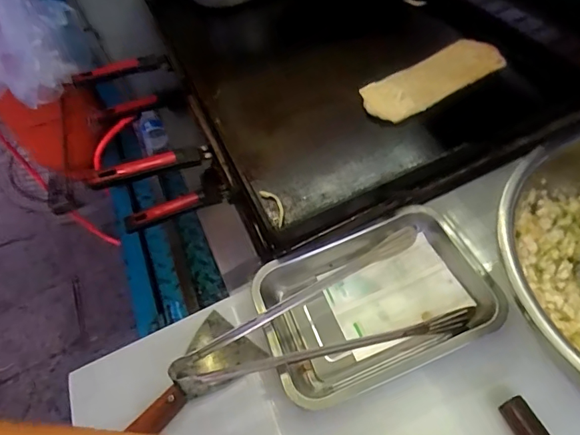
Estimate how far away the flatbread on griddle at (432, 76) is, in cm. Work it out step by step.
Edges: (366, 112), (496, 47)
Real size ≈ 22.8 cm
Size in pixels = √((496 - 366)² + (112 - 47)²) = 145 px
Focal length ≈ 460 px
Distance = focal length · real size / size in pixels = 460 · 22.8 / 145 = 72.3 cm
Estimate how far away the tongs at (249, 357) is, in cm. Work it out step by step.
Edges: (169, 376), (416, 239)
Real size ≈ 32.0 cm
Size in pixels = √((416 - 169)² + (376 - 239)²) = 282 px
Distance = focal length · real size / size in pixels = 460 · 32.0 / 282 = 52.2 cm
